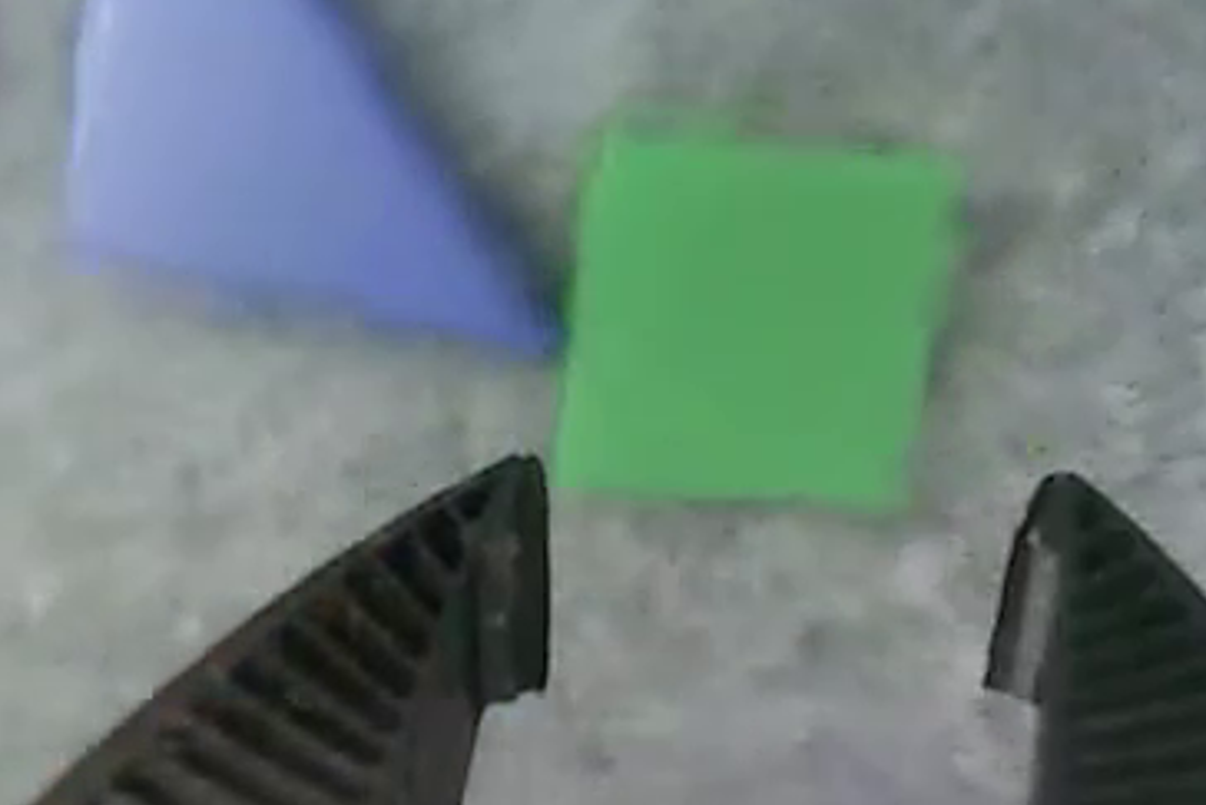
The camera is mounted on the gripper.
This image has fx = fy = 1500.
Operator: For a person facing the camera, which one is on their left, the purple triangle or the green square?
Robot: The green square.
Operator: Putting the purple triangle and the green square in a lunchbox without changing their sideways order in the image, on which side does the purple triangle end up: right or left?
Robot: Left.
